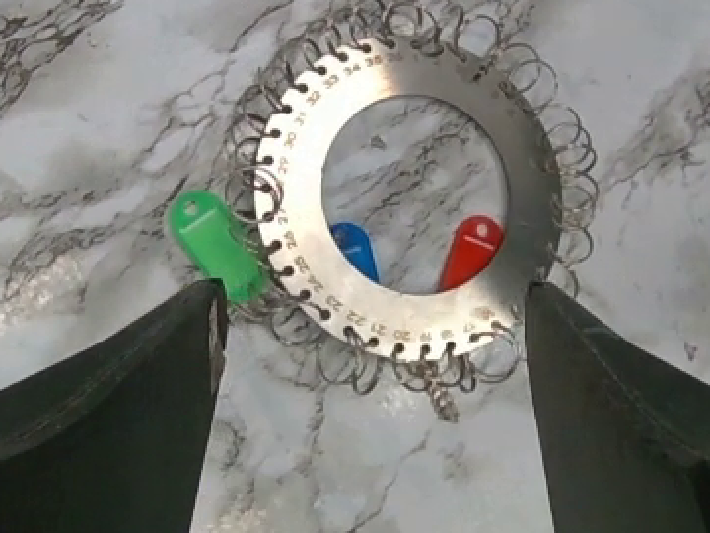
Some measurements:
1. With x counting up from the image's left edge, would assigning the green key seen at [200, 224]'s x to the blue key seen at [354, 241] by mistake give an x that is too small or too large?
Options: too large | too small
too small
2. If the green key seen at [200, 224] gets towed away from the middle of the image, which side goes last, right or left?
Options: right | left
right
